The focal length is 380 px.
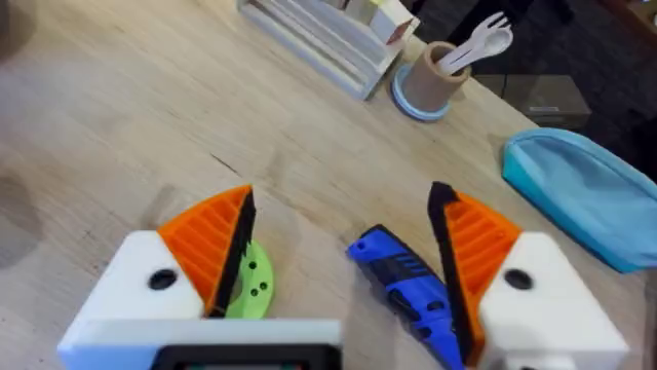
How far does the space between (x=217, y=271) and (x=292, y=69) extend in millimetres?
337

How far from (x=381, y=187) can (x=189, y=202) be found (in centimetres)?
19.4

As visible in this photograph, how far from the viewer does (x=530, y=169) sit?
0.444 meters

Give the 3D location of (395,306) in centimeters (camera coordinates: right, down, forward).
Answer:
(5.7, 11.6, 34.3)

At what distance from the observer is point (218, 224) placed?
15.1cm

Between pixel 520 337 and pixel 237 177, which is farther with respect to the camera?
pixel 237 177

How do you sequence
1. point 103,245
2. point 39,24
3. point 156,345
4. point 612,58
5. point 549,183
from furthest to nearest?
point 612,58, point 549,183, point 39,24, point 103,245, point 156,345

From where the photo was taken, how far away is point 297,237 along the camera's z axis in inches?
13.88

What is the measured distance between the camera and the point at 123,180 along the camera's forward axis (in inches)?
12.65

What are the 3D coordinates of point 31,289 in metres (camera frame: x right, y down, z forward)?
(-0.219, 0.080, 0.272)

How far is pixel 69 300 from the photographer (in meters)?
0.277

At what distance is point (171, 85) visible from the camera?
36.9cm

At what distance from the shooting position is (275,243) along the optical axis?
0.344 metres

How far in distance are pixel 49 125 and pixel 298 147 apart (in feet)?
0.712

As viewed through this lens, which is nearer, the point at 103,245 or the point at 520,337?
the point at 520,337

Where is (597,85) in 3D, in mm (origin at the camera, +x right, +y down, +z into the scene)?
(1499, -531, 2119)

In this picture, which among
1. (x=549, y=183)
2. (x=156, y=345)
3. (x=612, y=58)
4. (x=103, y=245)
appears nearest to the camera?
(x=156, y=345)

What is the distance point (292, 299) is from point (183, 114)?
7.98 inches

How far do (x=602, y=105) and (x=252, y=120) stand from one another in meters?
2.307

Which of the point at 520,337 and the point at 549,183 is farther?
the point at 549,183

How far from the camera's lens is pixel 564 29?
87.93 inches

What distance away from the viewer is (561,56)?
2.112 metres

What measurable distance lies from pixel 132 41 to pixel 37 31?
0.257ft
